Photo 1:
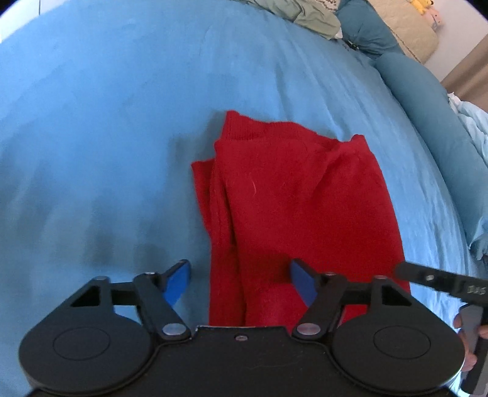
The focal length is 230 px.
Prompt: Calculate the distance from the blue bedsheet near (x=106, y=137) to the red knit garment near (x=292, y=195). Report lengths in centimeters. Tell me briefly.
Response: approx 16.6cm

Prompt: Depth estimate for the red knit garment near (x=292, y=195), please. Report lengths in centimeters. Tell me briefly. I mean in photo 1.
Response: Maybe 18.2cm.

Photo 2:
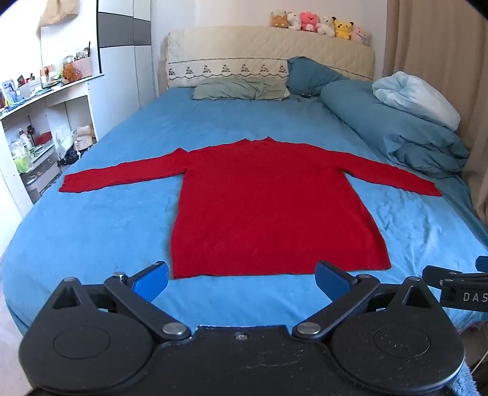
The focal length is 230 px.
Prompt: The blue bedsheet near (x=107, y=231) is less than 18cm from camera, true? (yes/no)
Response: no

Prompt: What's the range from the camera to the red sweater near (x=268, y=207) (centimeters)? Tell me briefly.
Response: The depth is 48.2cm.

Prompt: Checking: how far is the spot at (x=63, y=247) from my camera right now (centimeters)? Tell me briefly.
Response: Somewhere near 37.3cm.

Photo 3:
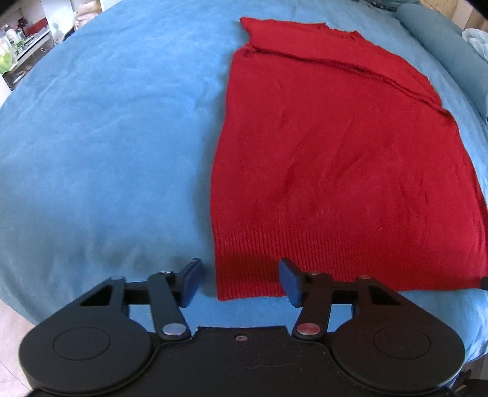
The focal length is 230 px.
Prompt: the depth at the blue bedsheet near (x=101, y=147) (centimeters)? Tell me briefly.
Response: 19.9cm from the camera.

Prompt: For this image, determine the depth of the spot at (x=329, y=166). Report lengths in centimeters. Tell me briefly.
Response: 20.5cm from the camera.

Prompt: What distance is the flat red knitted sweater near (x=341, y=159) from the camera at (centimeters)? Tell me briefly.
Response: It's 21.0cm away.

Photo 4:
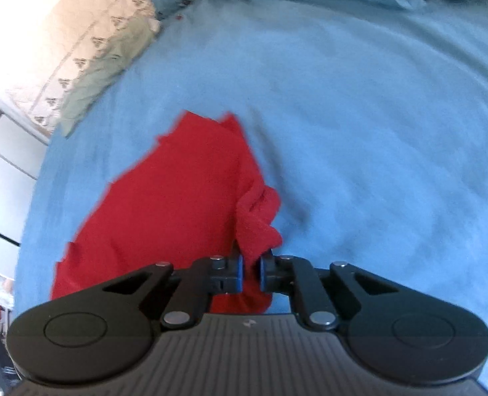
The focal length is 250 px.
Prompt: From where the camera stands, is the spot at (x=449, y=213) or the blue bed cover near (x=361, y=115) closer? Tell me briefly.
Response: The spot at (x=449, y=213) sits closer.

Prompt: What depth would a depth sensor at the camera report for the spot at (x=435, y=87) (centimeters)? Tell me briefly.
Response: Approximately 15.4cm.

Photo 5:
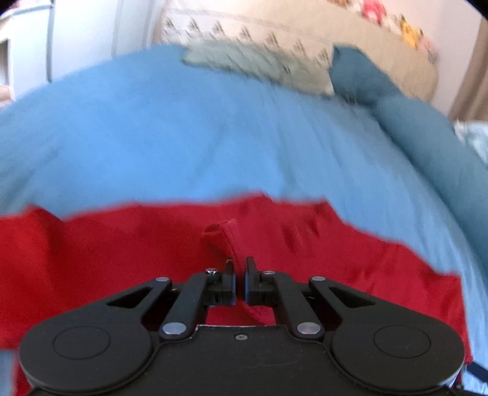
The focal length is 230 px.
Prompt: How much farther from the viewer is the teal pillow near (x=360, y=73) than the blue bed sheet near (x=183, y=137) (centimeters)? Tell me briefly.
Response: It's 58.3cm deeper.

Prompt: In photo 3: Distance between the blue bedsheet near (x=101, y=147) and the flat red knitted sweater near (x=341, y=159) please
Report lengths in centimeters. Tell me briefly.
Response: About 25.3cm apart.

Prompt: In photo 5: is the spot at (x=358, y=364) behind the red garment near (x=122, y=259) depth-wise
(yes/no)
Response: no

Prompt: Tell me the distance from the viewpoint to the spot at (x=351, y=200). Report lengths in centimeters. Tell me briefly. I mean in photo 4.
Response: The spot at (x=351, y=200) sits about 16.2cm away.

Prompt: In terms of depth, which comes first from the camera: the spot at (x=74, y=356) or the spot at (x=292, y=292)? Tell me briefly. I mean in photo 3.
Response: That's the spot at (x=74, y=356).

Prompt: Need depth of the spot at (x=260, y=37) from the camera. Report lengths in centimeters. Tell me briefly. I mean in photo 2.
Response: Its depth is about 139.1cm.

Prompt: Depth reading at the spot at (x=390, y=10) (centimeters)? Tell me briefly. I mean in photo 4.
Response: The spot at (x=390, y=10) sits about 21.6cm away.

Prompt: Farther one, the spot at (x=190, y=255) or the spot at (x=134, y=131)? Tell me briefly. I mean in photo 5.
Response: My answer is the spot at (x=134, y=131).

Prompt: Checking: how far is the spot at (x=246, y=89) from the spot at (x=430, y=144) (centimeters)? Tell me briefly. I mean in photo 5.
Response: I'd say 59.4cm.

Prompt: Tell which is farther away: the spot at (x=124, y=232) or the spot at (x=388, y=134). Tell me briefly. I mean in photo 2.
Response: I'd go with the spot at (x=388, y=134).

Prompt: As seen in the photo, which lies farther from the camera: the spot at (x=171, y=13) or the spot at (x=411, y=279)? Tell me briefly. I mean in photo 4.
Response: The spot at (x=171, y=13) is deeper.

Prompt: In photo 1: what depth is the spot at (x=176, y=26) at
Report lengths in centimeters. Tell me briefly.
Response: Approximately 28.6cm.

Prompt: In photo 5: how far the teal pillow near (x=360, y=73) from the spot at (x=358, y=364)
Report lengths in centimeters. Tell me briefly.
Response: Straight line: 130.5cm.

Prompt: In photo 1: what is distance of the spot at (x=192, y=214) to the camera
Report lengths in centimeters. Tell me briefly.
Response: 16.4cm from the camera.

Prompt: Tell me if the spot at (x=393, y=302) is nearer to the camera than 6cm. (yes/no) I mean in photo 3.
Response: no

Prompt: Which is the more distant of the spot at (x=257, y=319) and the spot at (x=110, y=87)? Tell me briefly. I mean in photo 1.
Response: The spot at (x=110, y=87) sits farther back.

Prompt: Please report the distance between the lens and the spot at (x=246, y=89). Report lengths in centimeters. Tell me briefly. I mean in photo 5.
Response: It's 61.0cm away.

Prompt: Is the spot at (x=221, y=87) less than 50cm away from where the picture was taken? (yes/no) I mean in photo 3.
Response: yes

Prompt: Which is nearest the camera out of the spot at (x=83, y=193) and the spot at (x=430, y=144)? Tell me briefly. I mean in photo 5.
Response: The spot at (x=83, y=193), it seems.

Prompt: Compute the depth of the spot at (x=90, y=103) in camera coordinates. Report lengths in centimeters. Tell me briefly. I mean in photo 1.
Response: Roughly 16.3cm.

